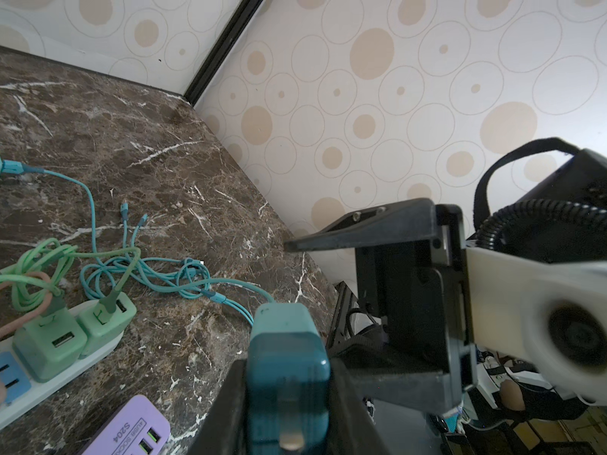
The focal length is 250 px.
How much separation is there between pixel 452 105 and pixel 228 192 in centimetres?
56.9

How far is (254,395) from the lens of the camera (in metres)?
0.07

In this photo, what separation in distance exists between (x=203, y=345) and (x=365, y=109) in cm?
63.3

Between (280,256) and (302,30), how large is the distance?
0.55 meters

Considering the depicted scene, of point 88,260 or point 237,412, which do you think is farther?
point 88,260

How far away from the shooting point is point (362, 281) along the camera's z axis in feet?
0.63

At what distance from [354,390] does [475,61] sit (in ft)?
2.47

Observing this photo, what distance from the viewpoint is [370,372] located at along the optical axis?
0.14 metres

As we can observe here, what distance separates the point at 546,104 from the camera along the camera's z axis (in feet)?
1.95

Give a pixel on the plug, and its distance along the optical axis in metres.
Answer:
[286, 355], 0.077 metres

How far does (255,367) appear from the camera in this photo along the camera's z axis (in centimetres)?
7.6

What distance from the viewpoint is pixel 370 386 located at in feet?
0.43

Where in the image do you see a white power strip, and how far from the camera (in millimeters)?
[43,393], 183 millimeters

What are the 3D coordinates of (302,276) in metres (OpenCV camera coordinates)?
(-0.006, 0.115, 0.639)

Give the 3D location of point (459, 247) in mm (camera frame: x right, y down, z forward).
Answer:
(89, 11, 153)

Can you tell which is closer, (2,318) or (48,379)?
(48,379)

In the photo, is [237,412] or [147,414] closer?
[237,412]

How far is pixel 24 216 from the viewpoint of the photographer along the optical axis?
10.18 inches

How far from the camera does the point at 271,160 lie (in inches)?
30.81
